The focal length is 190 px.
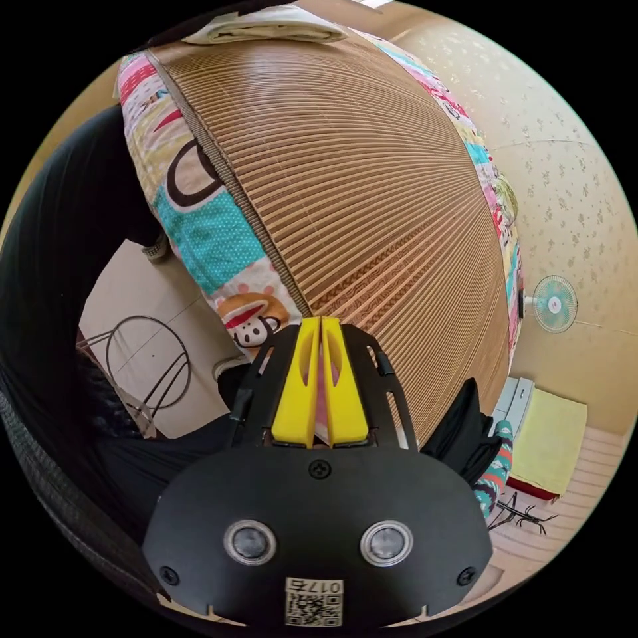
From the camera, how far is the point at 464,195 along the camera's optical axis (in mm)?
475

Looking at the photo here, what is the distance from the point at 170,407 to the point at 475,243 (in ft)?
5.868

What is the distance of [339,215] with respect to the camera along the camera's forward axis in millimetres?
251

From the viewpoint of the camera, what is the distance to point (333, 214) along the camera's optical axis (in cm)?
24.5

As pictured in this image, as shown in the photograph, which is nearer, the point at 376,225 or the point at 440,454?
the point at 376,225

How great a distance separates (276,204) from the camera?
0.664ft

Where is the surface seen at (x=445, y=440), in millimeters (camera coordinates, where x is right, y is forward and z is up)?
(428, 467, -392)

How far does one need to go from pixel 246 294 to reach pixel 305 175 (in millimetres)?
186

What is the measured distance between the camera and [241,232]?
0.626 ft

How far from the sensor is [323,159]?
0.219 metres

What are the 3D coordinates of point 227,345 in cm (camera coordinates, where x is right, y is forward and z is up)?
(-54.5, 102.9, -12.1)

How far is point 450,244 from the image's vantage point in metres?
0.407

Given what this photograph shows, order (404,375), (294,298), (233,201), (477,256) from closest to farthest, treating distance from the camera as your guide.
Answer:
(233,201)
(294,298)
(404,375)
(477,256)

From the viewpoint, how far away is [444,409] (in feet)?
1.665

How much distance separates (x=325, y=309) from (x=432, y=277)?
27.3cm

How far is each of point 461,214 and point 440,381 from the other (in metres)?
0.555

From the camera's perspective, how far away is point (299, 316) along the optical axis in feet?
0.844

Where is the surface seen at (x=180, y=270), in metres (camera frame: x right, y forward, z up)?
(-0.795, 0.868, 0.309)

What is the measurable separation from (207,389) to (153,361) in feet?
1.249

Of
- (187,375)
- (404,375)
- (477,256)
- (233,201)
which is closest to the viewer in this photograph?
(233,201)

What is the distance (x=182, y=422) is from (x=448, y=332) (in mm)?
1489

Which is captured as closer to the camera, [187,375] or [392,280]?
[392,280]

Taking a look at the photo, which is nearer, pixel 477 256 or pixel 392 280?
pixel 392 280
